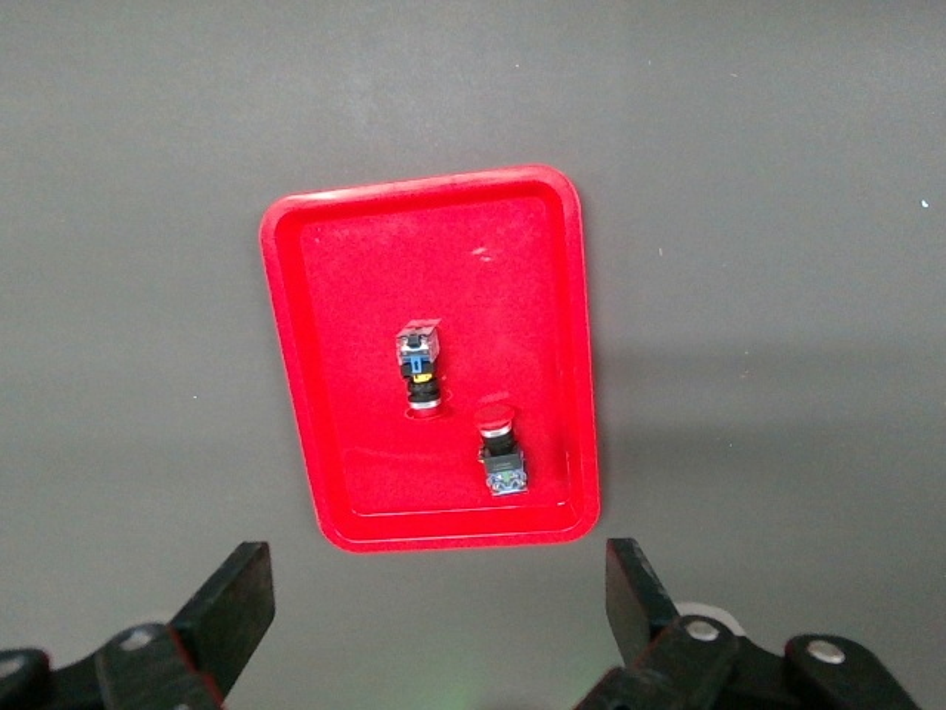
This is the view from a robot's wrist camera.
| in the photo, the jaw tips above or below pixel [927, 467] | Below. |
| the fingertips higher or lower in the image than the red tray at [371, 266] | Lower. |
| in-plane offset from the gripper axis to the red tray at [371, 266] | Left by 8 centimetres / up by 11 centimetres. |
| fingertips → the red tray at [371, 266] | 38 centimetres. |
